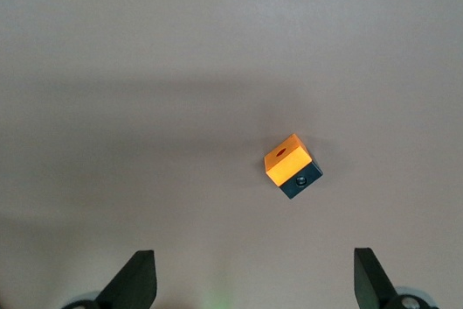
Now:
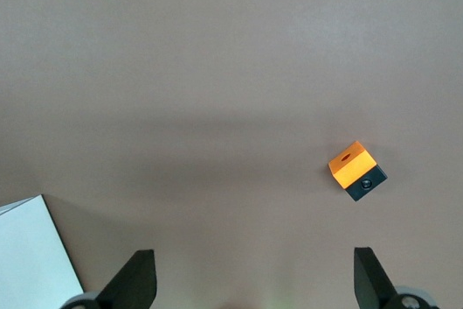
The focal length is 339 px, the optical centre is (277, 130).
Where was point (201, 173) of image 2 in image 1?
[124, 169]
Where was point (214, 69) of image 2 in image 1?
[134, 54]
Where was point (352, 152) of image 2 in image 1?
[287, 147]
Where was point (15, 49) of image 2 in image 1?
out of view
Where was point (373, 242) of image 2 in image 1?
[311, 235]
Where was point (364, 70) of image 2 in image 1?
[302, 58]
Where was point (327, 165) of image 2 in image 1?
[262, 159]
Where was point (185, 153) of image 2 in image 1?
[105, 147]
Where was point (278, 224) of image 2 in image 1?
[212, 220]
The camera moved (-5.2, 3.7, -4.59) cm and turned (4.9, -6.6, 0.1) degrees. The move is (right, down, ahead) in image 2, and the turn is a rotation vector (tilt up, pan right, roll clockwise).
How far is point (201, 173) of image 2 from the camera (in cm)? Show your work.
In image 1: (124, 169)
Lens distortion: small
Corrected for the turn = (124, 169) rotated by (-4.9, 6.6, -0.1) degrees = (167, 197)
Parallax in x = 167 - 201 = -34 px
Pixels from centre = 167 - 277 = -110 px
Depth = (focal length * move right - pixels from centre * move ahead) / parallax = (339 * (-5.2) - (-110) * (-4.59)) / (-34) = (-1762.8 - 504.9) / (-34) = -2267.7 / (-34) = 66.7 cm
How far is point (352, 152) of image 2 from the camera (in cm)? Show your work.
In image 1: (287, 147)
Lens distortion: small
Corrected for the turn = (287, 147) rotated by (-4.9, 6.6, -0.1) degrees = (327, 177)
Parallax in x = 327 - 352 = -25 px
Pixels from centre = 327 - 277 = 50 px
Depth = (focal length * move right - pixels from centre * move ahead) / parallax = (339 * (-5.2) - 50 * (-4.59)) / (-25) = (-1762.8 - (-229.5)) / (-25) = -1533.3 / (-25) = 61.3 cm
